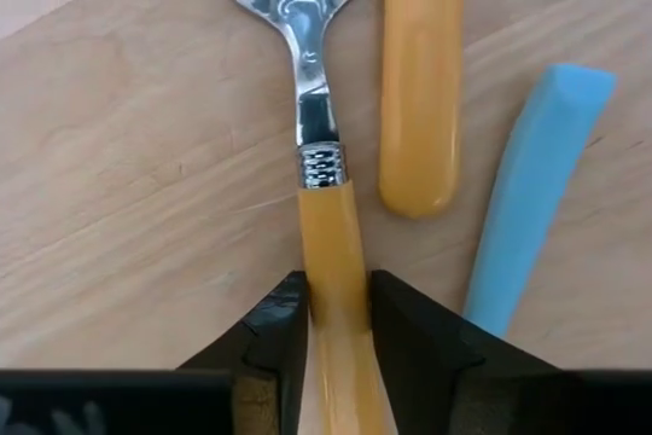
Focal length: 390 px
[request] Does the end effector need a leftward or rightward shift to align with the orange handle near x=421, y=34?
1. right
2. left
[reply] 1.
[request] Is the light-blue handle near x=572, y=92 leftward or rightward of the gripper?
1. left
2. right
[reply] 2.
